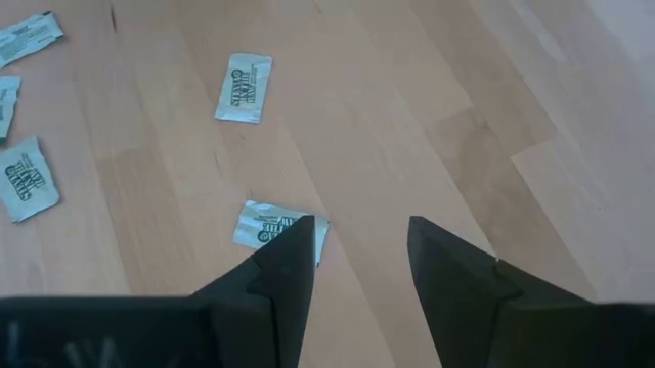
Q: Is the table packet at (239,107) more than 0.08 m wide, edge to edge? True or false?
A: False.
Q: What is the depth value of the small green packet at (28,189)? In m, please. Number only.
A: 0.235
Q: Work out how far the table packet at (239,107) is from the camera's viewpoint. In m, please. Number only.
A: 0.259
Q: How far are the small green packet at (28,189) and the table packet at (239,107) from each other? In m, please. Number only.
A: 0.160
